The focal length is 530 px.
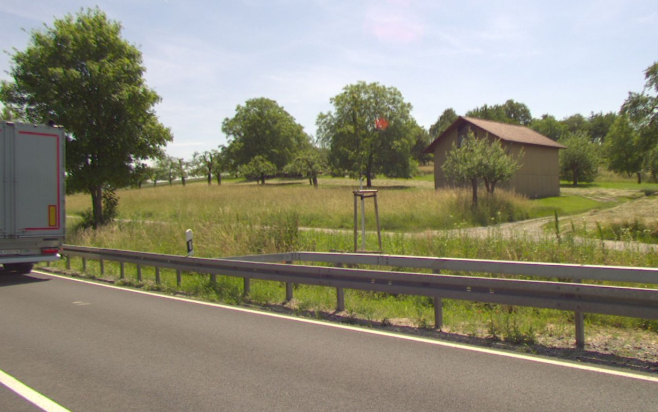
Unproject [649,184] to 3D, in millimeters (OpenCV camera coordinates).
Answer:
(41464, -2675, 66419)

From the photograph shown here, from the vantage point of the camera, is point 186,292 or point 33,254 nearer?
point 186,292

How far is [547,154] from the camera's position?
1806 inches

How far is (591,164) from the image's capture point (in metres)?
64.6

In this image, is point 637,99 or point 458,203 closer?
point 458,203

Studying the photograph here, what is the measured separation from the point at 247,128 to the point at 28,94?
49.3 meters

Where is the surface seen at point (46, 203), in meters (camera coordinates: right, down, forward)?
(-6.63, -0.06, 13.06)

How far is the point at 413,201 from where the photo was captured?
2552cm

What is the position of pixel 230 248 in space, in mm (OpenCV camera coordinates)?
(-2512, 1066, 13936)

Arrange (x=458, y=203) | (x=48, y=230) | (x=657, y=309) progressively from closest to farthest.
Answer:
1. (x=657, y=309)
2. (x=48, y=230)
3. (x=458, y=203)

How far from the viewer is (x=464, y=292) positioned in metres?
6.78

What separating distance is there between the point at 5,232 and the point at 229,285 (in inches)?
213

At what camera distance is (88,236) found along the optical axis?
537 inches

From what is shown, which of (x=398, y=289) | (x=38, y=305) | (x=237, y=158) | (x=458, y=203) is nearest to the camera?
(x=398, y=289)

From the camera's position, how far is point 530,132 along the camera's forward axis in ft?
163

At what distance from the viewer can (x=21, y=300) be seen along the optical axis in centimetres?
1095

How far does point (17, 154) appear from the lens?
1265cm

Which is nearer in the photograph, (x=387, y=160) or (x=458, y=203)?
(x=458, y=203)

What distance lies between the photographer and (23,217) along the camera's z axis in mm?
12714

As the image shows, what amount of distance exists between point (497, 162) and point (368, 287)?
20317mm

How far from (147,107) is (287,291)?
19284mm

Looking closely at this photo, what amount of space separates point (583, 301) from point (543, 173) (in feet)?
141

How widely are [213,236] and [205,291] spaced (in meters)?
6.21
